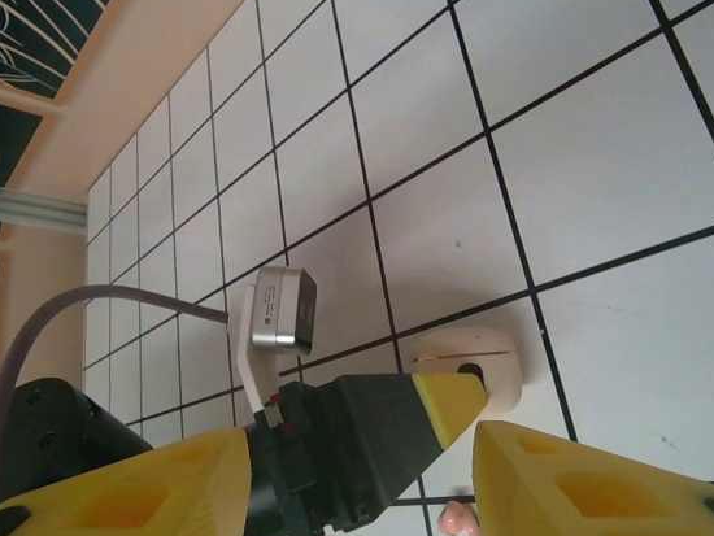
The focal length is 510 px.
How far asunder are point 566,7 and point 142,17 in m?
0.457

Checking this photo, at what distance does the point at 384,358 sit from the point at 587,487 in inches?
10.81

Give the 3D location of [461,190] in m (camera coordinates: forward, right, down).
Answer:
(0.314, 0.064, -0.048)

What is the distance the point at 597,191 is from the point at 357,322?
0.585 feet

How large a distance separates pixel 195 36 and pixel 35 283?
1.664 ft

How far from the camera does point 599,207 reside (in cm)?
25.5

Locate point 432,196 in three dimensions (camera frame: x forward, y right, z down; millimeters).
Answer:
(330, 49, -46)

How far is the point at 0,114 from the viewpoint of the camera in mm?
651

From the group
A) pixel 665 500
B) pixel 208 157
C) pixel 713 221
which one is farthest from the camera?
pixel 208 157

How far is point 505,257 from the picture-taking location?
28.8 centimetres

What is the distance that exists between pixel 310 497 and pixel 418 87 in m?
0.265

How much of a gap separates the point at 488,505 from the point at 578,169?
0.222 meters

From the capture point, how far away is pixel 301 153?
1.427ft

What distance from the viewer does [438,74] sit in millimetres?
339

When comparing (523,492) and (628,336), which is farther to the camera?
(628,336)

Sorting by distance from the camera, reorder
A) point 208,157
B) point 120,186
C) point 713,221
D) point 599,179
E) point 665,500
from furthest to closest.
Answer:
point 120,186
point 208,157
point 599,179
point 713,221
point 665,500

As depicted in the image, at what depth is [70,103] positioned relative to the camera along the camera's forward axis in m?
0.650

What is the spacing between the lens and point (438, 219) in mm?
324

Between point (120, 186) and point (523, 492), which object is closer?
point (523, 492)

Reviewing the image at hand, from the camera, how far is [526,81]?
29.2 cm

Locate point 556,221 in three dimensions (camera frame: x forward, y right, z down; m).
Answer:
(0.270, 0.104, -0.025)

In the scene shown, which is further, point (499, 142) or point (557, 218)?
point (499, 142)

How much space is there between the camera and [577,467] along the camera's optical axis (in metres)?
0.071
